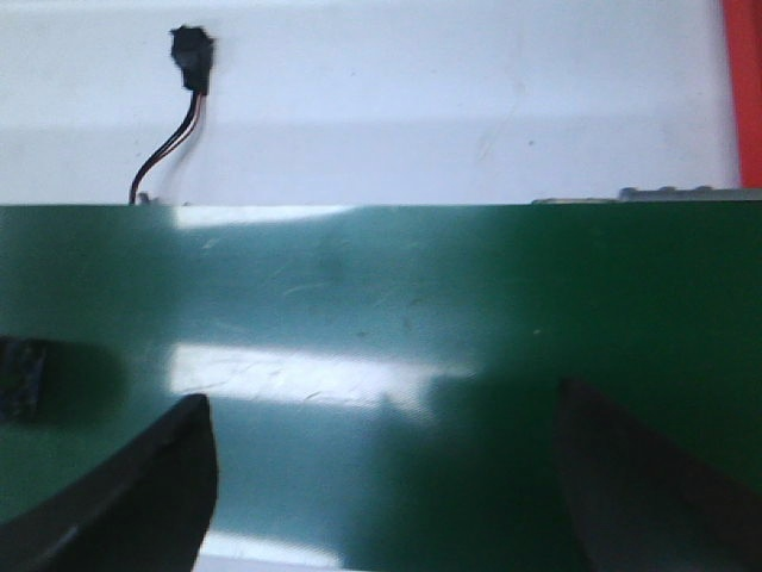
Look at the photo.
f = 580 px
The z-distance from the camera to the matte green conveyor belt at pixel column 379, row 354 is 23.7 cm.
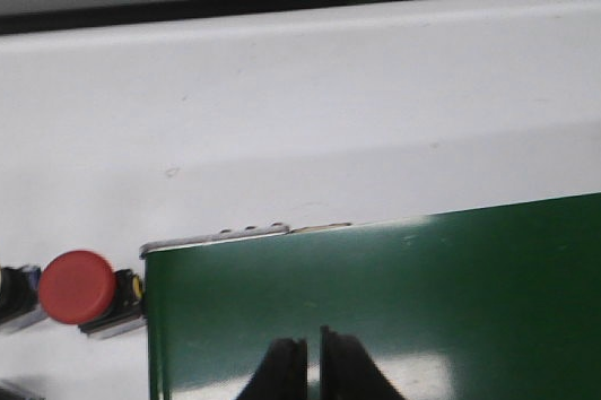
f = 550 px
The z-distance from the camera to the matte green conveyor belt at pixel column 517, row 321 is 28.1 cm.
